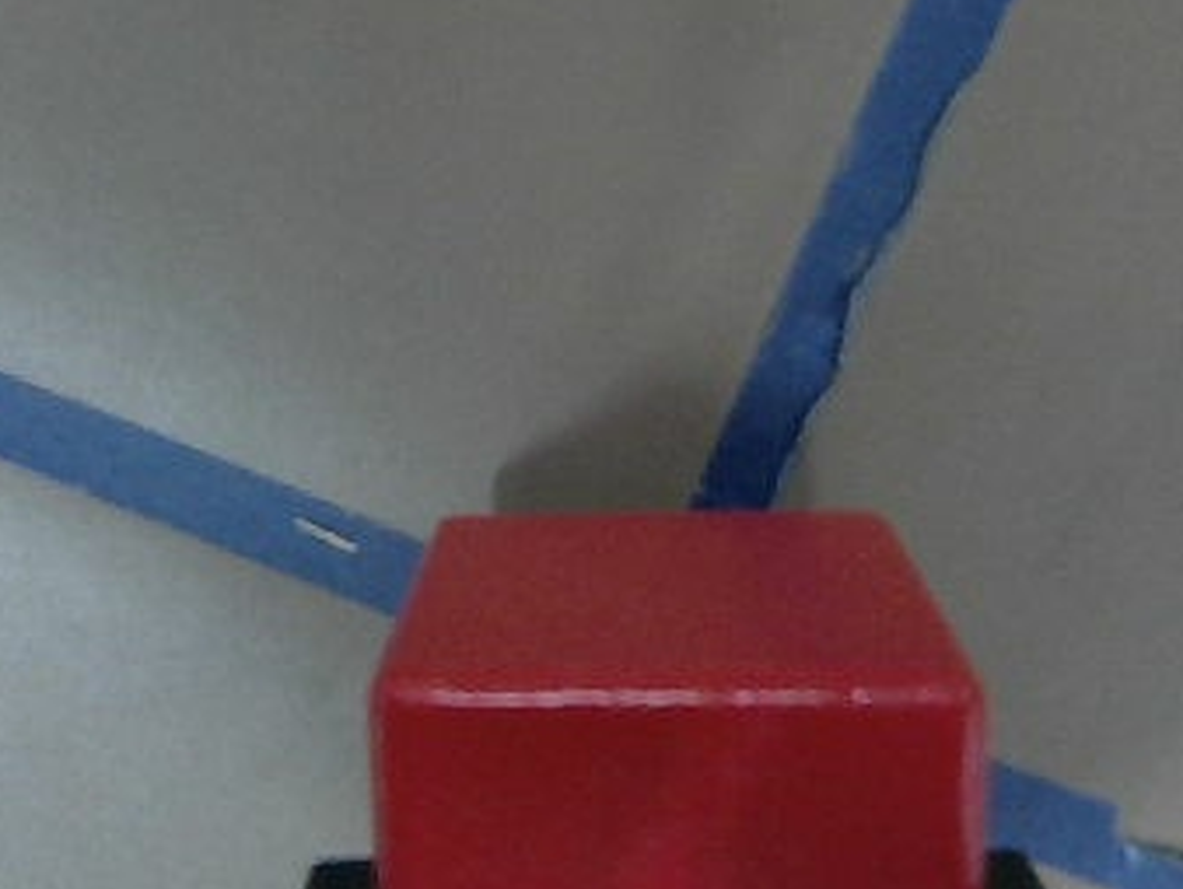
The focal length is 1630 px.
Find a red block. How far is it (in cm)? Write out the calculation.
Location: (680, 750)
Edges: (379, 855), (981, 855)
Span in the image = 981 − 379 = 602 px
Real span ≈ 5.0 cm
Distance = focal length × real span / span in the image = 1630 × 5.0 / 602 = 13.5 cm
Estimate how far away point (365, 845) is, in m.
0.195
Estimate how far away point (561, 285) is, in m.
0.179
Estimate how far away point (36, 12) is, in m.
0.178
